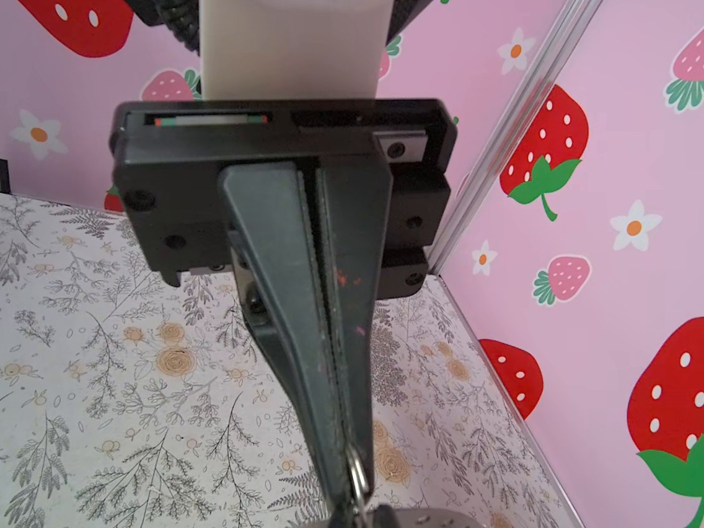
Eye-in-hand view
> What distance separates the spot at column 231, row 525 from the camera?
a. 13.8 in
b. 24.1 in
a. 13.8 in
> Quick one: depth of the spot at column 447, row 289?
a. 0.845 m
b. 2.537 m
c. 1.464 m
a. 0.845 m
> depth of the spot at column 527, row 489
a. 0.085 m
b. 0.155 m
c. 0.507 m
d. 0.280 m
c. 0.507 m
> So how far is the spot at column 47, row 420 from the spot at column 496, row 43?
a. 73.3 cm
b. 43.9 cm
a. 73.3 cm
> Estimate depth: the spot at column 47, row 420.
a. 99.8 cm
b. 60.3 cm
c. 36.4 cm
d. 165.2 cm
c. 36.4 cm
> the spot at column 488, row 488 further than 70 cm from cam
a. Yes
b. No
b. No
